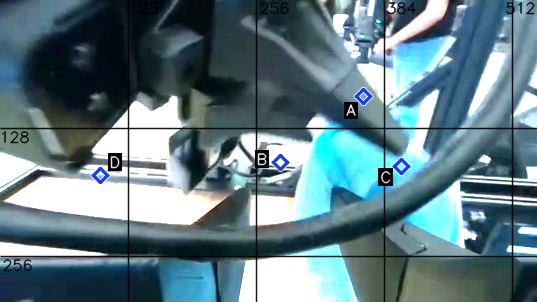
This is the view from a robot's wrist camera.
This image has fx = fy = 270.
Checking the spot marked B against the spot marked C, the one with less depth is the spot marked C.
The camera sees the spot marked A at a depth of 95 mm.
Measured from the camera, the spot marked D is 537 mm away.
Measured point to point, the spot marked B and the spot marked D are 359 mm apart.
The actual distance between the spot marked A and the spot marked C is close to 34 mm.
